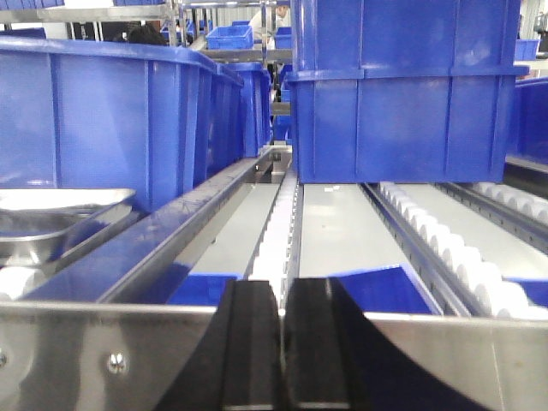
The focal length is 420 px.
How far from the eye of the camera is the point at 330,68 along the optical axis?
0.64 meters

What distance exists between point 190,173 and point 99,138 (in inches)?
3.89

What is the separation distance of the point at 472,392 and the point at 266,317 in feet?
0.37

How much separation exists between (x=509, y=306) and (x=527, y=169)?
0.50 meters

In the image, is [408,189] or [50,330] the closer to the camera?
[50,330]

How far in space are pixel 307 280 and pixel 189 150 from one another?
374 mm

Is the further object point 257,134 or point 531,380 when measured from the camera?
point 257,134

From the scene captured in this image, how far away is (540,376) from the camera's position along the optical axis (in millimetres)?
158

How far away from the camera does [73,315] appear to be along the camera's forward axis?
0.536ft

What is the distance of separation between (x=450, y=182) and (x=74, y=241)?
0.56 meters

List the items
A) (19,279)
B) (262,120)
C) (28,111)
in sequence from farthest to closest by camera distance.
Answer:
(262,120) → (28,111) → (19,279)

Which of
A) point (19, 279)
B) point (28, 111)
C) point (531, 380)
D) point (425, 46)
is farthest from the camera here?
point (425, 46)

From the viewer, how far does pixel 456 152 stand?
0.66m

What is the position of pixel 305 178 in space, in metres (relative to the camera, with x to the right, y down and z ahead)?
(0.051, -0.021, 0.682)

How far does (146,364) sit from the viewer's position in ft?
0.54

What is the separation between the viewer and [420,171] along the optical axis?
66.5 cm

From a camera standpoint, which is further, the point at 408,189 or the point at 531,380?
the point at 408,189

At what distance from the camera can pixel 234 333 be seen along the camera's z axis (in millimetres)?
92

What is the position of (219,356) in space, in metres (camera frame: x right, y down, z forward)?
(-0.011, 0.032, 0.083)

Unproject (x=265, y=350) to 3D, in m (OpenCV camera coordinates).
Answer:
(-0.002, 0.032, 0.085)

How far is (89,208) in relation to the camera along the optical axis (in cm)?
42.1

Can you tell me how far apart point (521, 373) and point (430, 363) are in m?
0.03

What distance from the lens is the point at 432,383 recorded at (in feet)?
0.23
